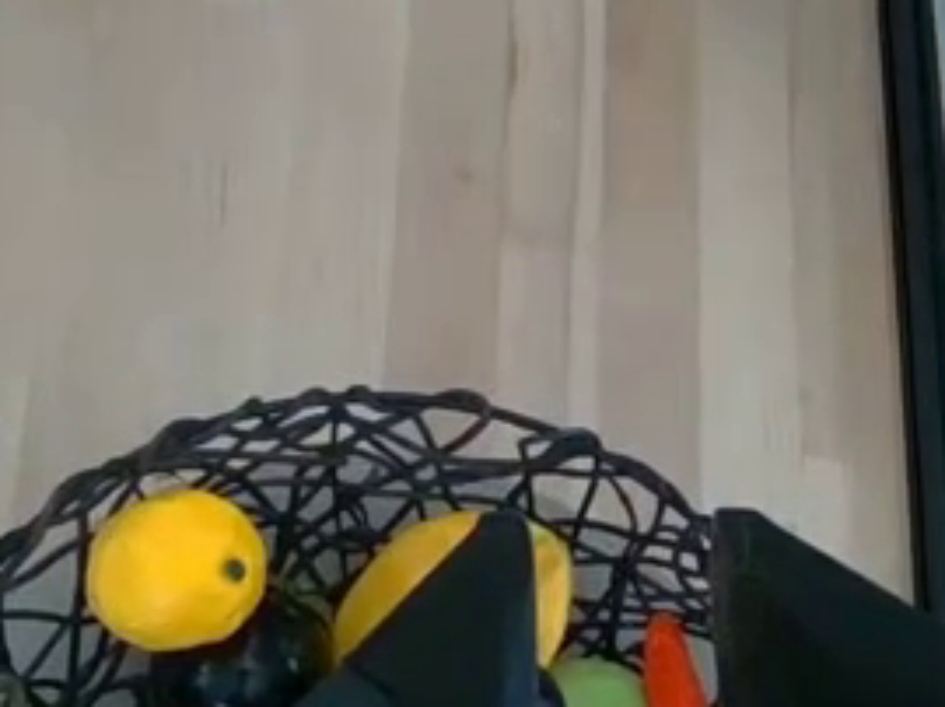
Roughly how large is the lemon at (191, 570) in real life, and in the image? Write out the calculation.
Actual size ≈ 5.6 cm
Edge pixels: (85, 570), (267, 570)
Size in pixels = 267 - 85 = 182 px
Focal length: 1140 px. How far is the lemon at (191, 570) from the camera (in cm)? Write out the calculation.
Depth = focal length × actual size / size in pixels = 1140 × 5.6 / 182 = 35.1 cm
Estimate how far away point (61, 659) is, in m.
0.411
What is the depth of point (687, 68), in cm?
55.6
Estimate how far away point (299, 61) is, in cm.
51.4
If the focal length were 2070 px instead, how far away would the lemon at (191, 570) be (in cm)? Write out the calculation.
Depth = focal length × actual size / size in pixels = 2070 × 5.6 / 182 = 63.7 cm
